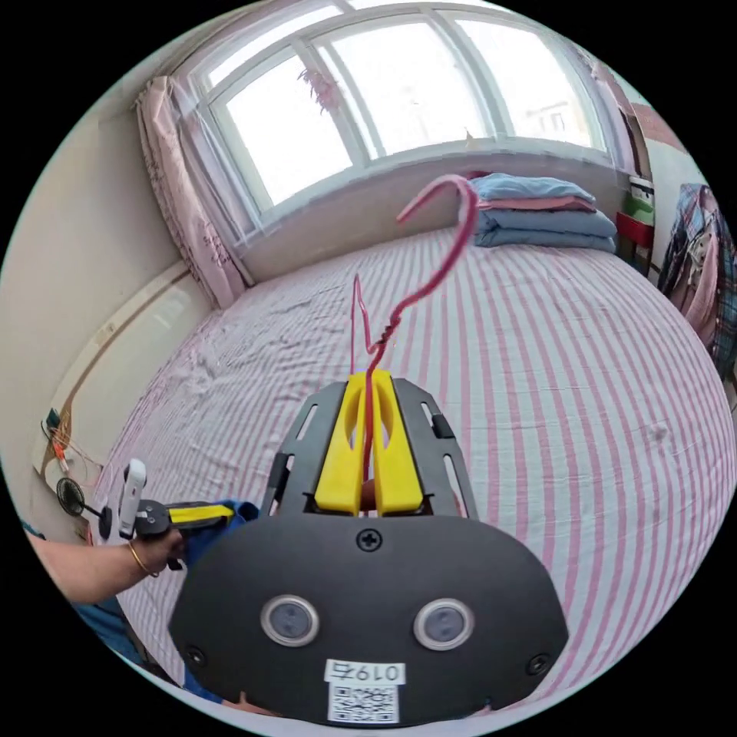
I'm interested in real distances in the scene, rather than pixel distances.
what is distance between point x=428, y=379 and point x=223, y=216
Answer:
around 164.9 cm
distance from camera to point x=428, y=379?
Answer:
around 33.2 cm
Report the depth value at point x=323, y=355.
Answer:
around 46.9 cm
Find out if point x=223, y=216 is farther than 66 cm from the camera
Answer yes or no.
Answer:
yes
